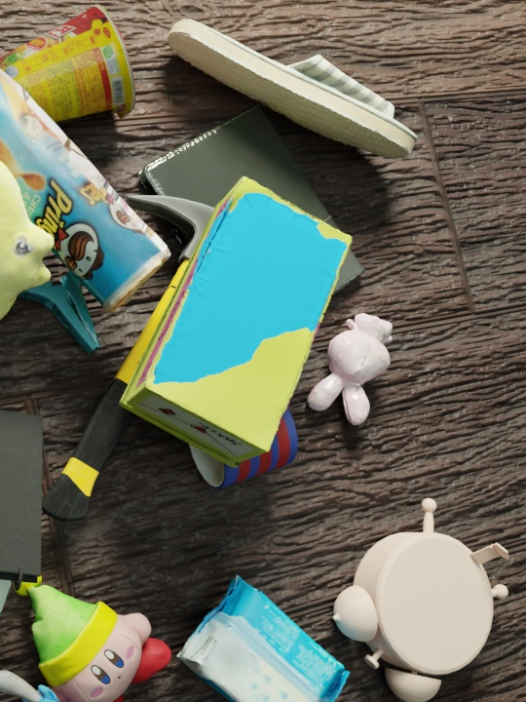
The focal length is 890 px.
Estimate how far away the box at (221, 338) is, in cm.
76.9
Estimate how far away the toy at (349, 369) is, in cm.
89.1
